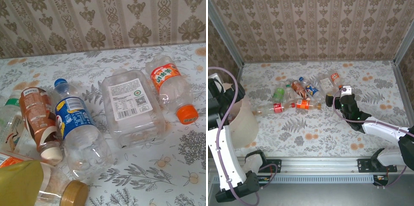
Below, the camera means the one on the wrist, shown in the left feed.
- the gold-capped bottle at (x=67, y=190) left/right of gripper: left
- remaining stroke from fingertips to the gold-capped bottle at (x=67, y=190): 7.2 centimetres
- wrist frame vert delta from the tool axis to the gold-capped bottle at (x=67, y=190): 11.5 centimetres down
